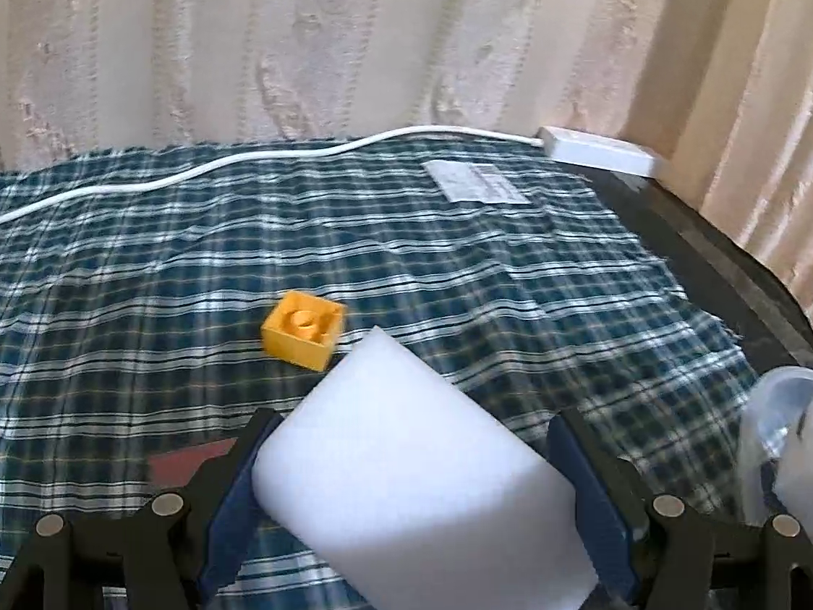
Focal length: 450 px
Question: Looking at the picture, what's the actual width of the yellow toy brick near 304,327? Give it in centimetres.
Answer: 3.7 cm.

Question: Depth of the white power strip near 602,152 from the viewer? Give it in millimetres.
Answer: 483 mm.

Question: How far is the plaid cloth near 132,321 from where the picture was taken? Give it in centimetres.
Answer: 21.3 cm.

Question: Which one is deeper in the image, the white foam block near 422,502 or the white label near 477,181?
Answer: The white label.

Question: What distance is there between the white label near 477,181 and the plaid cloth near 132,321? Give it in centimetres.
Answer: 30.9 cm.

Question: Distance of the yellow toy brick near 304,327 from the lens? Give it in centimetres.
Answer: 21.0 cm.

